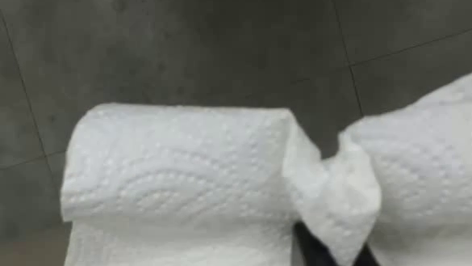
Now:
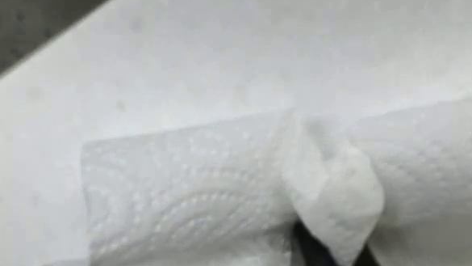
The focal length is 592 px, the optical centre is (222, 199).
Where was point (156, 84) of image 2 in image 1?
out of view
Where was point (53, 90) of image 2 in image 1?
out of view
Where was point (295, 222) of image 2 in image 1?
moved
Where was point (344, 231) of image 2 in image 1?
moved
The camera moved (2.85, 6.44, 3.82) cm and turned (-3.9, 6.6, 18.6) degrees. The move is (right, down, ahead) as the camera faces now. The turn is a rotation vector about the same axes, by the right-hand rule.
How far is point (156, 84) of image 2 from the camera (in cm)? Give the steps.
In image 1: out of view, so can't triangulate
Depth: about 16.3 cm
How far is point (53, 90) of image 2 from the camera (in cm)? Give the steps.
In image 1: out of view, so can't triangulate
Depth: about 16.5 cm
